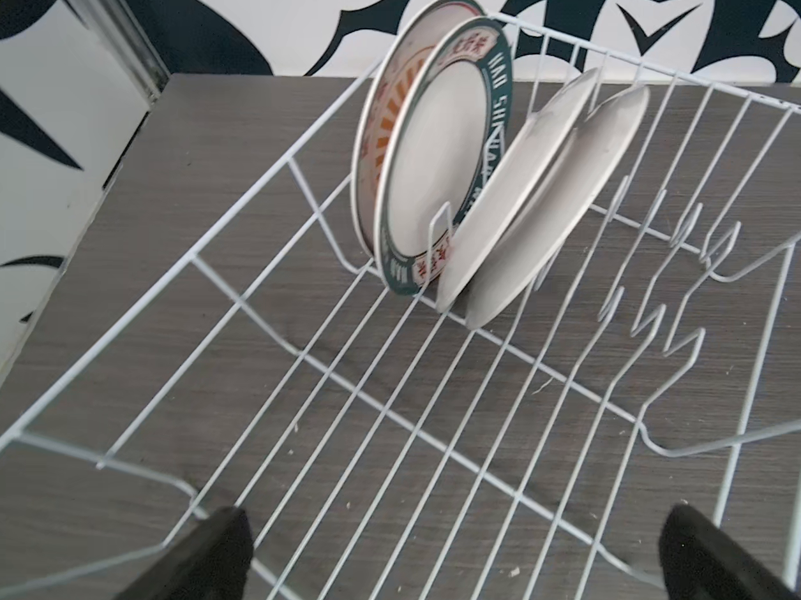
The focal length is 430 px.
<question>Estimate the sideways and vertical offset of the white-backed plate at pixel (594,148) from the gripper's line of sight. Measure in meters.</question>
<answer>The planar move that aligns the end effector with the white-backed plate at pixel (594,148) is 0.075 metres to the right and 0.051 metres up.</answer>
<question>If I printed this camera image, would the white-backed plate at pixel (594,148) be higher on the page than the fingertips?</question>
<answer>Yes.</answer>
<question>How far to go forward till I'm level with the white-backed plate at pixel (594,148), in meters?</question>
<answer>The axial distance from the jaws to the white-backed plate at pixel (594,148) is 0.163 metres.</answer>
